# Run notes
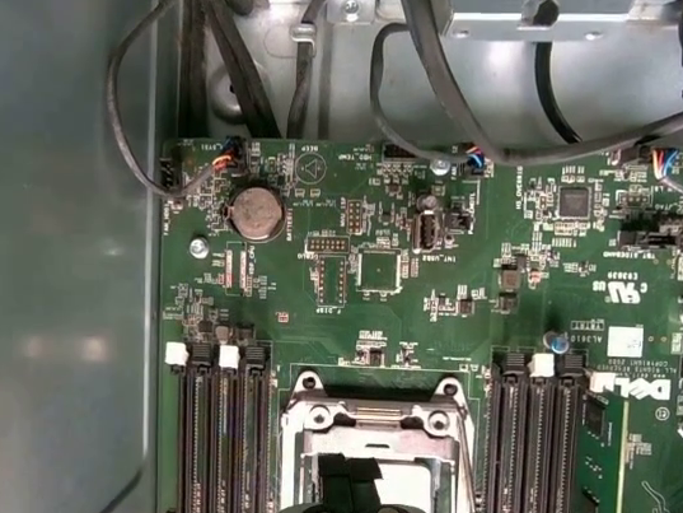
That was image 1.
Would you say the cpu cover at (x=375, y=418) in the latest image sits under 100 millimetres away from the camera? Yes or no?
No
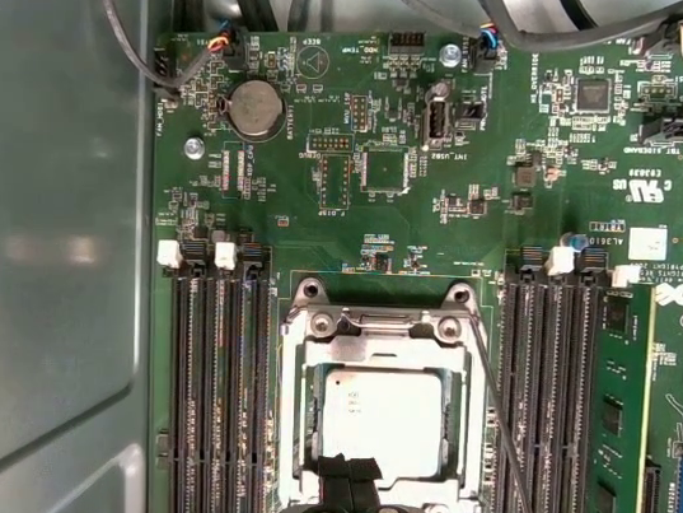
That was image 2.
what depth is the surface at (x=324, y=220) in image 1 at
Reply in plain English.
That's 201 millimetres.
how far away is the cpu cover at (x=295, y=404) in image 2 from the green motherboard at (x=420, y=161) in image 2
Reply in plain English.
About 103 millimetres.
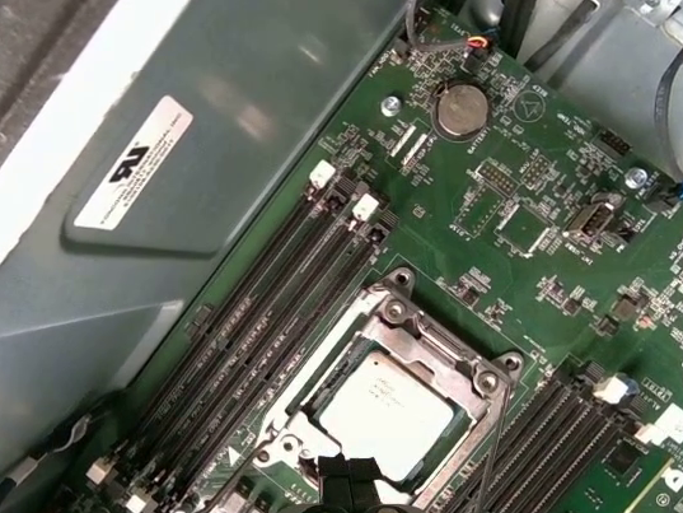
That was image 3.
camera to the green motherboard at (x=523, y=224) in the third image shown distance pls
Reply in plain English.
The green motherboard at (x=523, y=224) in the third image shown sits about 205 millimetres away.
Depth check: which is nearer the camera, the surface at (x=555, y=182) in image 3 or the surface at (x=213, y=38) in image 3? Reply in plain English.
That would be the surface at (x=213, y=38) in image 3.
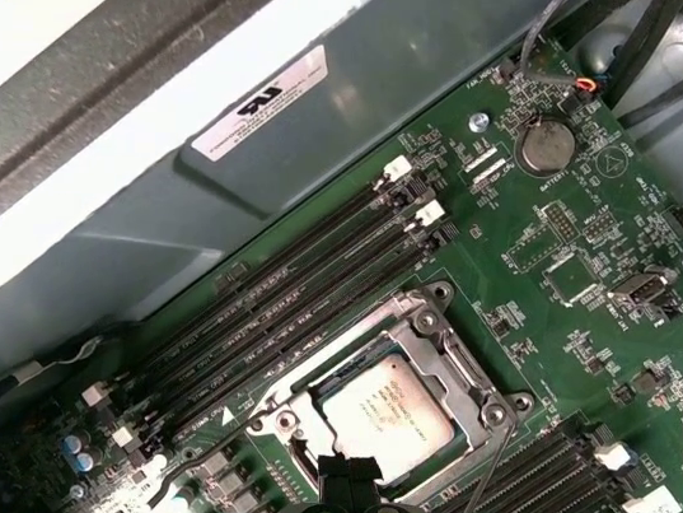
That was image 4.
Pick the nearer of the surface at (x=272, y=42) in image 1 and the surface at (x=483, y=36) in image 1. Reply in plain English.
It looks like the surface at (x=483, y=36) in image 1 is nearer.
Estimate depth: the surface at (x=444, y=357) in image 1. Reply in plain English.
The depth is 199 millimetres.
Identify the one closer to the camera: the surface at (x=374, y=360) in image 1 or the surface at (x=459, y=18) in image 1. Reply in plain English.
The closer one is the surface at (x=459, y=18) in image 1.
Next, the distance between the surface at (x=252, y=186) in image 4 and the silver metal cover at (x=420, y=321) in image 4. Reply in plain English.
They're about 91 millimetres apart.
